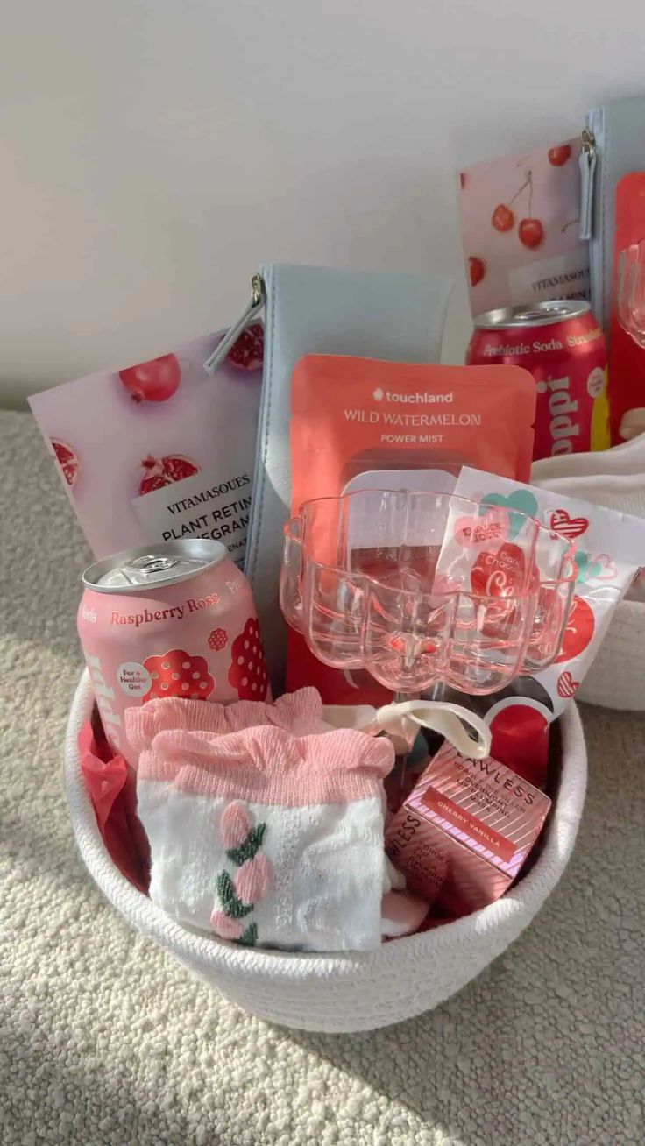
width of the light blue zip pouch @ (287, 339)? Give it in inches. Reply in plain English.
Best guess: 3.3 inches.
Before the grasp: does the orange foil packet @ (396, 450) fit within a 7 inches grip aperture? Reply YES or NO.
YES
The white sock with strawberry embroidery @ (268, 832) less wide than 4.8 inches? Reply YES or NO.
YES
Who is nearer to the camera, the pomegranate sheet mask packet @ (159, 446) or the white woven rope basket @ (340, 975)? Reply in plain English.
The white woven rope basket is in front.
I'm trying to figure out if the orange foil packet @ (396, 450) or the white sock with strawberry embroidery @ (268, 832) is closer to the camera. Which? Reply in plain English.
The white sock with strawberry embroidery is nearer the lens.
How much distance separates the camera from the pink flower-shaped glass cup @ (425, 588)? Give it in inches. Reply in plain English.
I'd estimate 18.3 inches.
